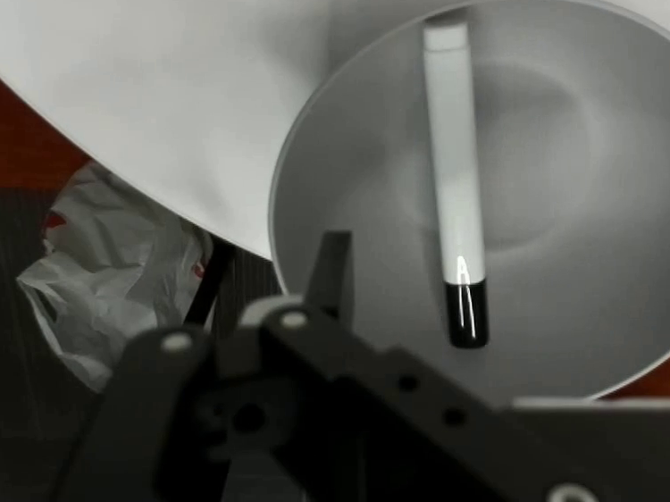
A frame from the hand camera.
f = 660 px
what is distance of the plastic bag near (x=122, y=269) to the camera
92.0 cm
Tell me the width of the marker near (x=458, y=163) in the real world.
1.8 cm
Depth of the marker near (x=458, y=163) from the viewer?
25.5 cm
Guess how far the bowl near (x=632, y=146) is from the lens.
27.3 cm
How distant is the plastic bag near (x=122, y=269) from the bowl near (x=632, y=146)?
82.3 cm
